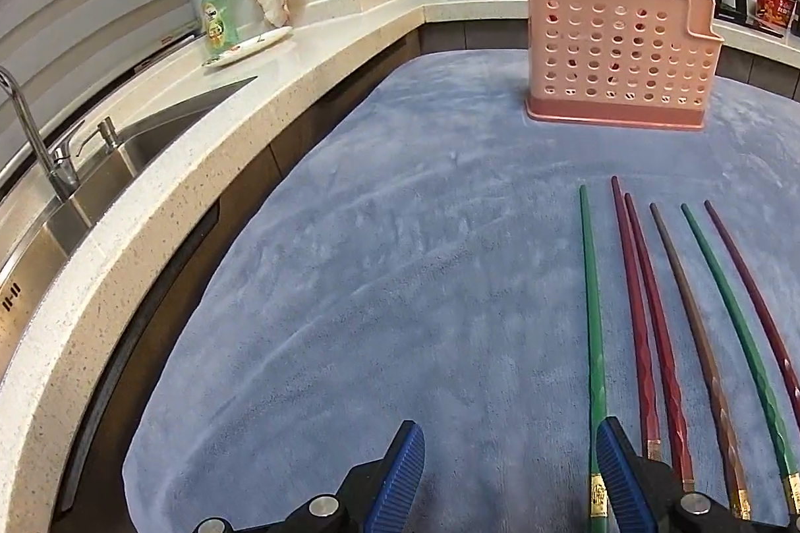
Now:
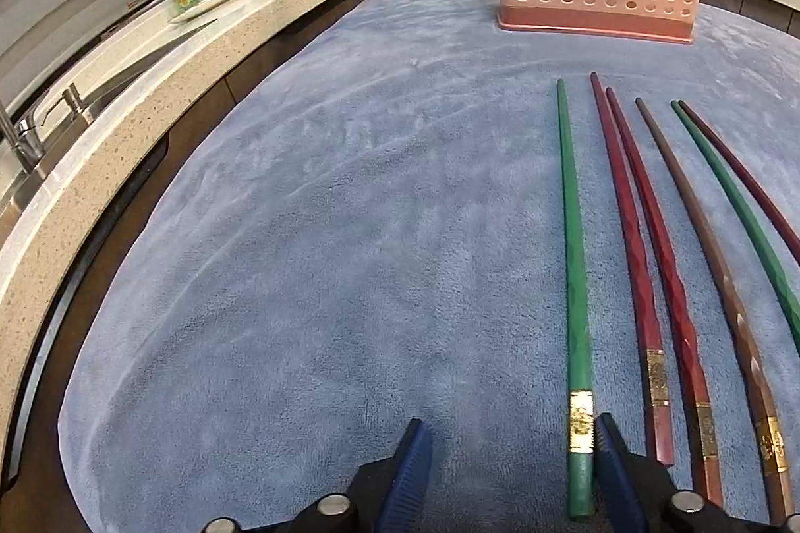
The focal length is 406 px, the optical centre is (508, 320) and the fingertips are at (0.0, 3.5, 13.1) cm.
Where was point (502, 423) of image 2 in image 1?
[539, 494]
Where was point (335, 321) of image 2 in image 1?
[405, 411]
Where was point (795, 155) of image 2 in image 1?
[788, 250]
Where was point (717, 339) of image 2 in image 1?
[703, 429]
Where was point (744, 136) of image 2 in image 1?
[743, 234]
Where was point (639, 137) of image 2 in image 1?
[652, 246]
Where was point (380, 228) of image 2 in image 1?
[438, 333]
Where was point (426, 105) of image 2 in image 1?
[468, 208]
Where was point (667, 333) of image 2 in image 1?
[664, 425]
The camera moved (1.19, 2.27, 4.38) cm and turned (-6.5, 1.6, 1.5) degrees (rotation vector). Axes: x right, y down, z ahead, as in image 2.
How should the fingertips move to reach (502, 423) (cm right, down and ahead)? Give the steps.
Same point in image 1: (539, 494)
Lens distortion: too large to triangulate
Depth ~ 12.3 cm
Right of the camera = (x - centre x) * depth / focal length = (502 - 508) * 12.3 / 406 = -0.2 cm
Down from the camera = (y - centre y) * depth / focal length = (423 - 320) * 12.3 / 406 = 3.1 cm
Offset = (right, down, depth) - fingertips = (-0.2, 3.1, 12.3) - (0.0, 3.5, 13.1) = (-0.2, -0.4, -0.8) cm
Between the fingers? yes
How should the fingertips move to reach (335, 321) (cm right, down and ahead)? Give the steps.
Same point in image 1: (405, 411)
Lens distortion: too large to triangulate
Depth ~ 14.1 cm
Right of the camera ~ -6.4 cm
Down from the camera ~ 0.1 cm
Offset = (right, down, depth) - fingertips = (-6.4, 0.1, 14.1) - (0.0, 3.5, 13.1) = (-6.4, -3.4, 1.0) cm
Between the fingers? no
